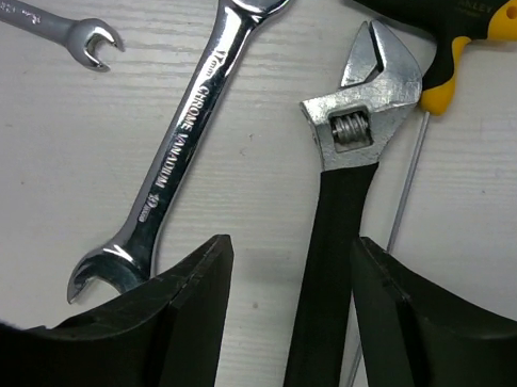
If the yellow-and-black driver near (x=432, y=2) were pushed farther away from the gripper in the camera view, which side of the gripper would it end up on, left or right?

Right

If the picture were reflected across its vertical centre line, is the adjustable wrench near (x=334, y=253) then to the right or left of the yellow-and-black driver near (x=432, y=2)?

Right

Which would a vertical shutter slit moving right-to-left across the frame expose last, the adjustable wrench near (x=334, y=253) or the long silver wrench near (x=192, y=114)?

The long silver wrench

